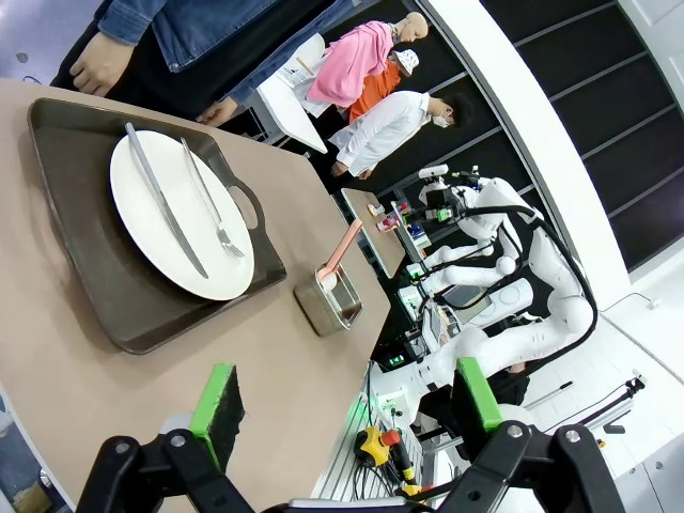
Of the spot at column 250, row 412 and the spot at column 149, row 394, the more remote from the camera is the spot at column 250, row 412.
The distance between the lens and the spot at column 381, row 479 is 91.1 centimetres.
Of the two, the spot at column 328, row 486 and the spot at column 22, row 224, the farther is the spot at column 328, row 486.
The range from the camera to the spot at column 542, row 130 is 419.0 centimetres.
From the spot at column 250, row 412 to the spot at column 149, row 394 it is 14.6 centimetres.
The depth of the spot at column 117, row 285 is 33.4 centimetres.
